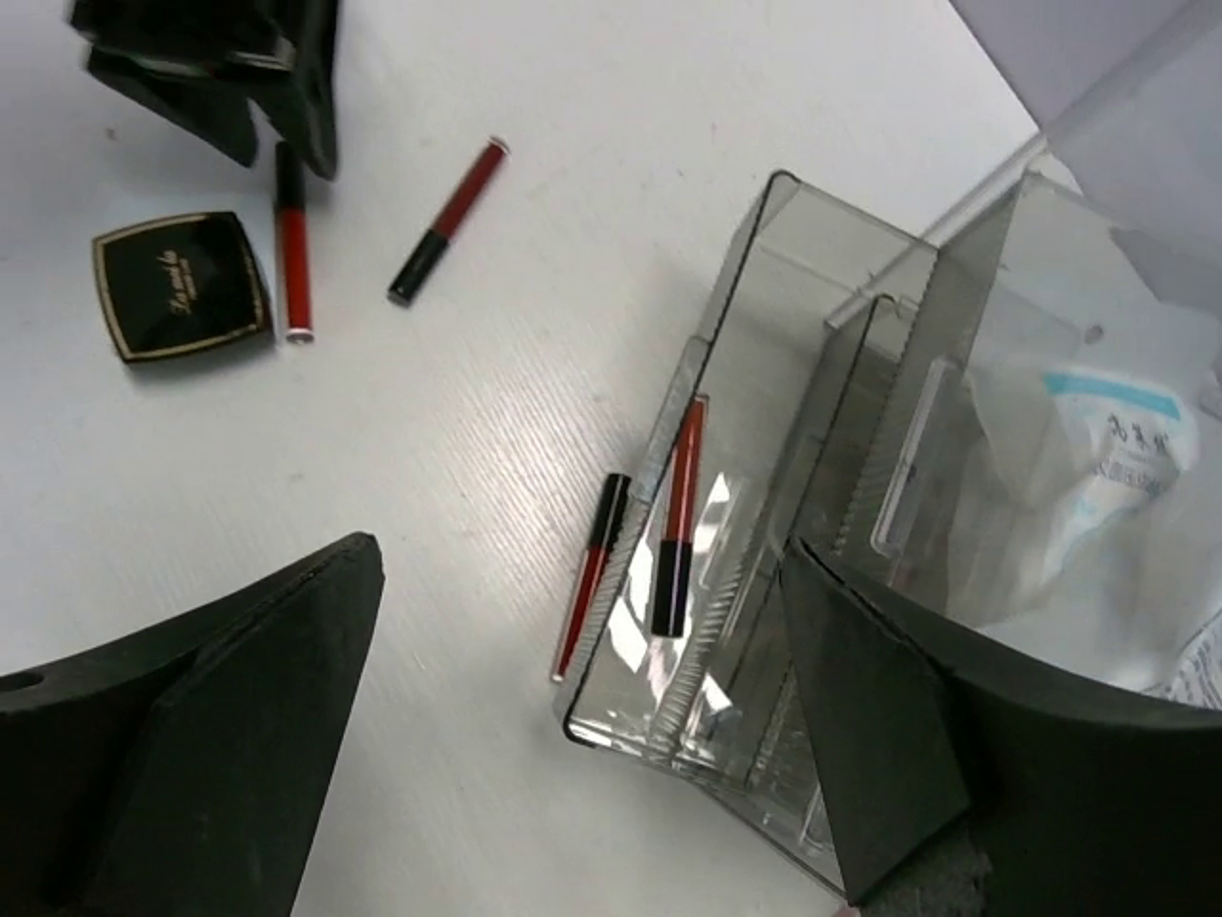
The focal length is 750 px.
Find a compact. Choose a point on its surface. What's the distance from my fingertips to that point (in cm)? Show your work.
Where the fingertips would meet: pixel (579, 553), depth ≈ 14.9 cm
Compact: pixel (180, 281), depth ≈ 33.2 cm
Ahead = object depth - fingertip depth = 33.2 - 14.9 = 18.3 cm
Right of the fingertips ≈ -18.7 cm
Down from the fingertips ≈ -10.1 cm
Straight-line distance = sqrt(ahead^2 + right^2 + down^2) = sqrt(18.3^2 + (-18.7)^2 + (-10.1)^2) = 28.0 cm
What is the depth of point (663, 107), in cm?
43.1
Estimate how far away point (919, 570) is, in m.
0.235
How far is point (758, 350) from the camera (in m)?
0.410
